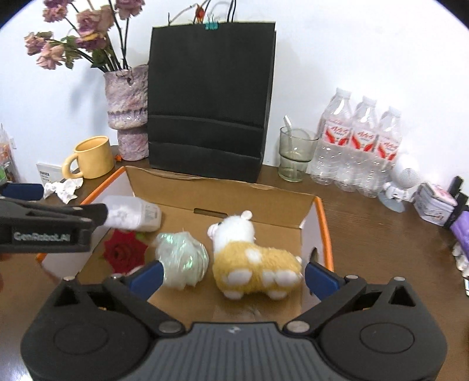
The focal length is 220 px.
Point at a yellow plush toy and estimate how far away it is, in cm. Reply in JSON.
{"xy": [245, 268], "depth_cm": 22.5}
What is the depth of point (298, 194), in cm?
31.8
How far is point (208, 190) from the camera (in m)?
0.347
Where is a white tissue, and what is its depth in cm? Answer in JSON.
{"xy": [66, 189], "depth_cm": 38.0}
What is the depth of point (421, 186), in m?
0.438
